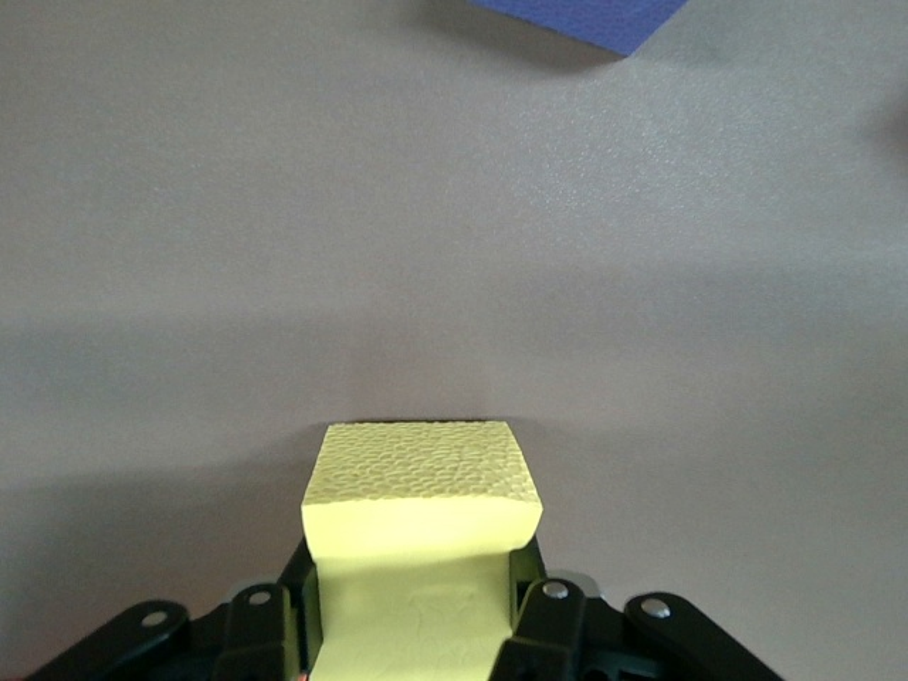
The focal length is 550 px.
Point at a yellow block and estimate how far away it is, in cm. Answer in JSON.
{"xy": [417, 510], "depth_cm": 12.4}
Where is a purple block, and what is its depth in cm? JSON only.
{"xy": [613, 24], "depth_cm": 16.4}
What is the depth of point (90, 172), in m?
0.174
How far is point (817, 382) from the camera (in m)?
0.207
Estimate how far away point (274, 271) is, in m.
0.182
